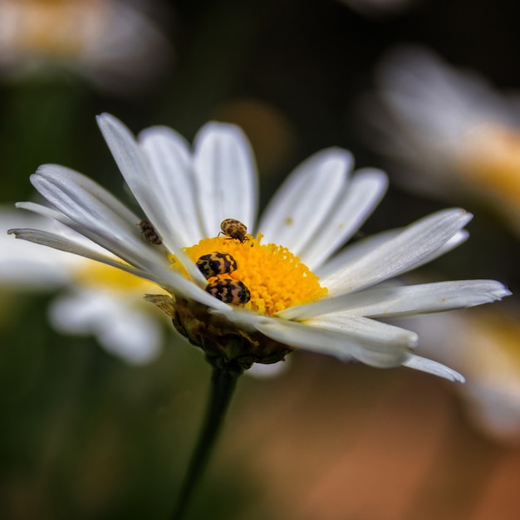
Q: Where along the depth axis is the white daisy flower @ x=263, y=255, counting from the camera in m?
A: 0.094 m
Q: How long is the white daisy flower @ x=263, y=255 from one end to the other in m?
A: 0.036 m
Q: how big is the white petal @ x=405, y=300 lengthwise
Report lengths in m.
A: 0.015 m
Q: What is the distance between the camera and the white petal @ x=405, y=300 in m?
A: 0.084 m
